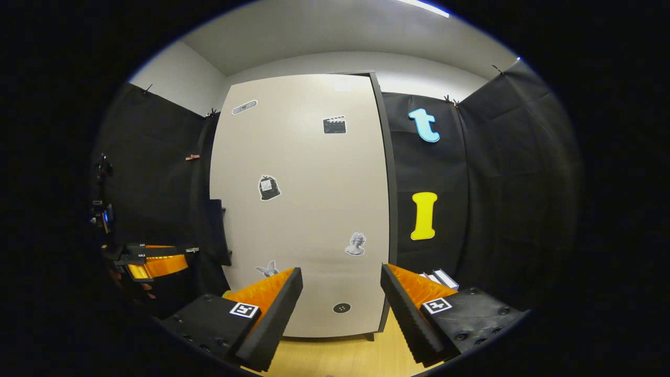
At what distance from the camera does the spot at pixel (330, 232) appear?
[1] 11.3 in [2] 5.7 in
[1]
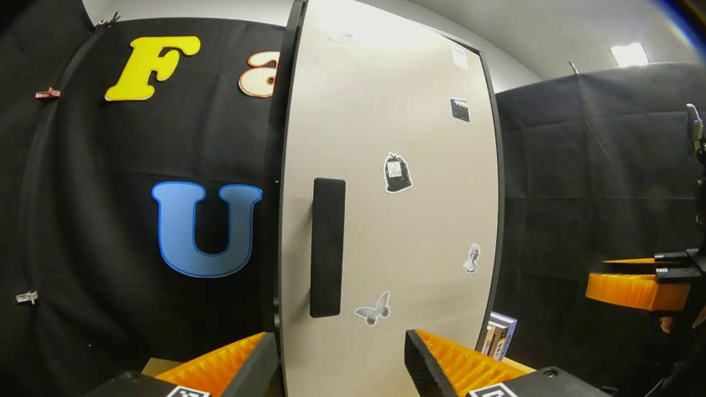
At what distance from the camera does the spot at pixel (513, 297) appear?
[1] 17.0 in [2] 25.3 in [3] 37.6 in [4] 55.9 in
[3]
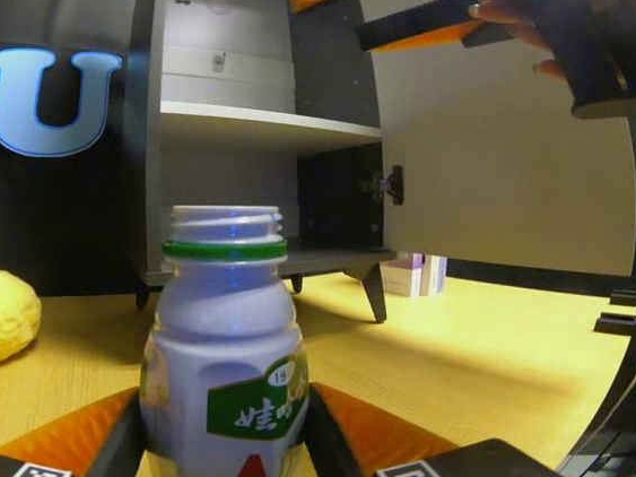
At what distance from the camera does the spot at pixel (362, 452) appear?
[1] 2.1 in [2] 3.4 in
[2]
